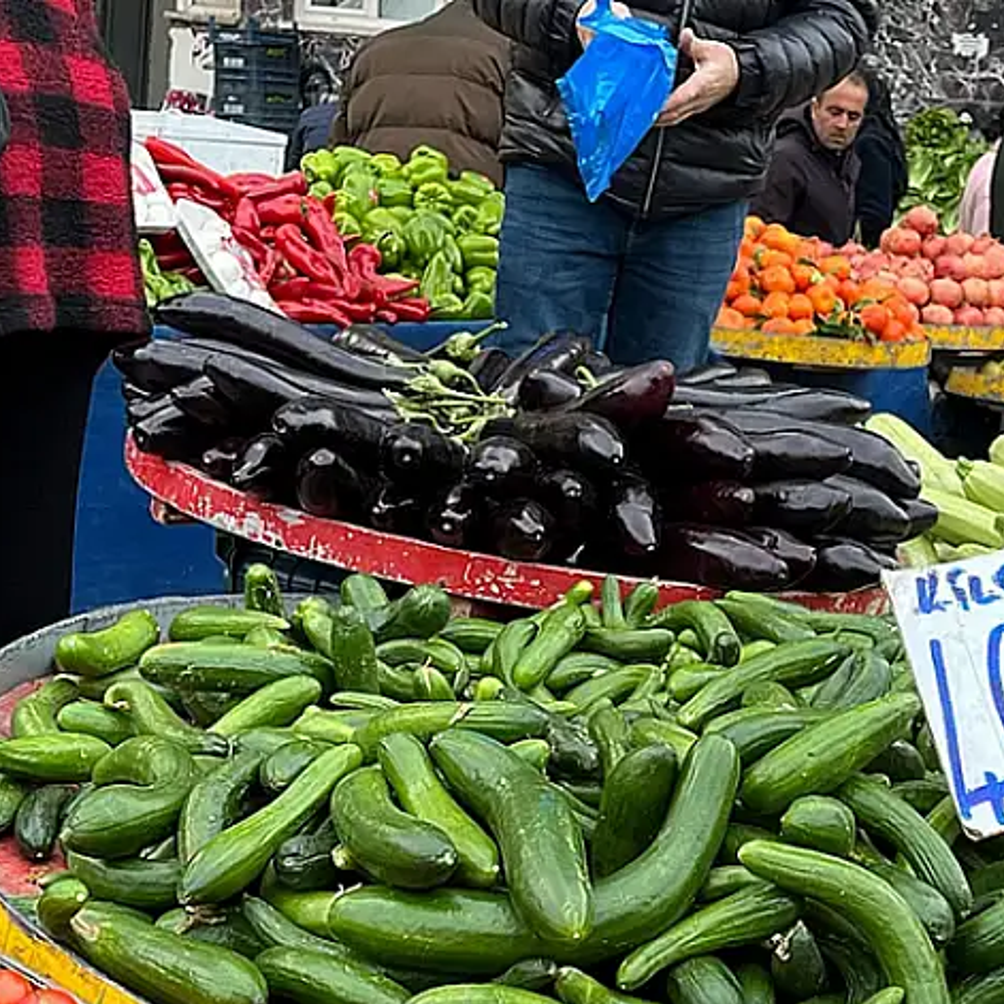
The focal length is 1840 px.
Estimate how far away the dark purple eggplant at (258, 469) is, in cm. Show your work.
Edge pixels: (277, 434), (242, 491)
Physical size ≈ 12.0 cm
Size in pixels = √((277 − 242)² + (491 − 434)²) = 67 px
Depth = focal length × physical size ÷ size in pixels = 1840 × 12.0 ÷ 67 = 329.6 cm
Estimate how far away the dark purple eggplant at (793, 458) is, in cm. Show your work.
Edge pixels: (753, 456), (849, 455)
Physical size ≈ 17.7 cm
Size in pixels = √((849 − 753)² + (456 − 455)²) = 96 px
Depth = focal length × physical size ÷ size in pixels = 1840 × 17.7 ÷ 96 = 339.2 cm
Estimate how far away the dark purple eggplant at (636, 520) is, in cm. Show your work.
Edge pixels: (631, 473), (636, 559)
Physical size ≈ 15.0 cm
Size in pixels = √((636 − 631)² + (559 − 473)²) = 86 px
Depth = focal length × physical size ÷ size in pixels = 1840 × 15.0 ÷ 86 = 320.9 cm
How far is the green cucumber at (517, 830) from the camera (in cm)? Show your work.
Edge pixels: (456, 729), (574, 945)
Physical size ≈ 26.6 cm
Size in pixels = √((574 − 456)² + (945 − 729)²) = 246 px
Depth = focal length × physical size ÷ size in pixels = 1840 × 26.6 ÷ 246 = 199.0 cm
